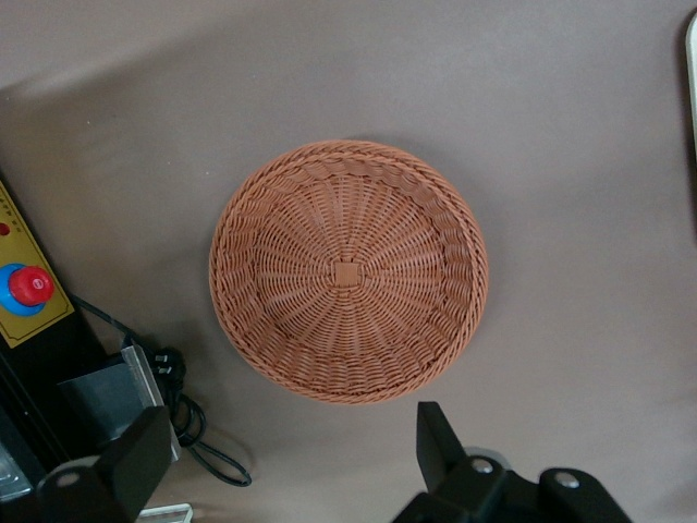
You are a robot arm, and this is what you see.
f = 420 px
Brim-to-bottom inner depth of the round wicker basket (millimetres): 46
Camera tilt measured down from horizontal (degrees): 73
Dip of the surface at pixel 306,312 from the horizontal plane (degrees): 1
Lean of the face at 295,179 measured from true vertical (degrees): 30
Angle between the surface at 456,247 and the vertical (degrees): 26
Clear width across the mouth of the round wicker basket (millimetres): 271
